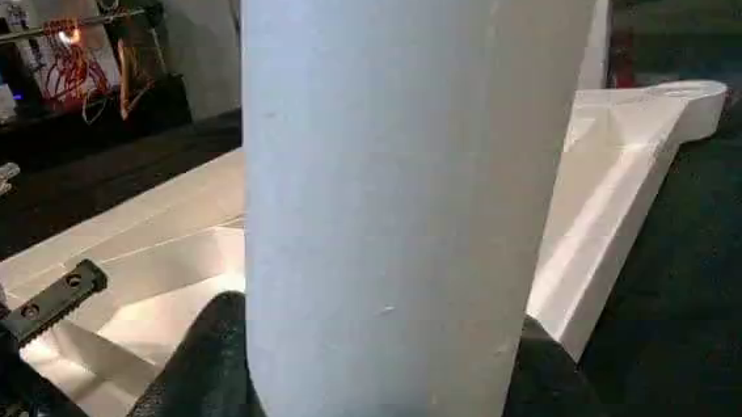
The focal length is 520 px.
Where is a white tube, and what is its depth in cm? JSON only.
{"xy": [408, 87], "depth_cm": 5.0}
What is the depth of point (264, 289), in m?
0.067
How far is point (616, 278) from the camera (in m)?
0.282
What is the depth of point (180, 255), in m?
0.359
